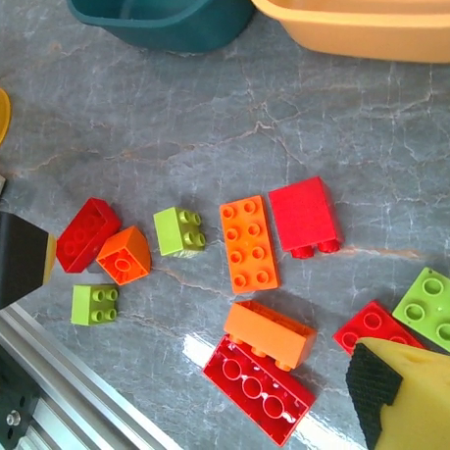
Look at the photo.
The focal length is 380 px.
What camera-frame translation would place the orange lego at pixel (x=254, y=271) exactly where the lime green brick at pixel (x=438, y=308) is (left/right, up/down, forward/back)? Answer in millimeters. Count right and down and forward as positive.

[80, 9, -64]

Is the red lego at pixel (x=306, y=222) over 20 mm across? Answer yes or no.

yes

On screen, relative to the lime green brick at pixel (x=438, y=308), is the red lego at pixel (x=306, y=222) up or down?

up

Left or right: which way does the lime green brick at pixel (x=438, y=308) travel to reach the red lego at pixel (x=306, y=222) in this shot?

left

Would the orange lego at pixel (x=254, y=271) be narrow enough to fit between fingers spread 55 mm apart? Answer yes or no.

yes

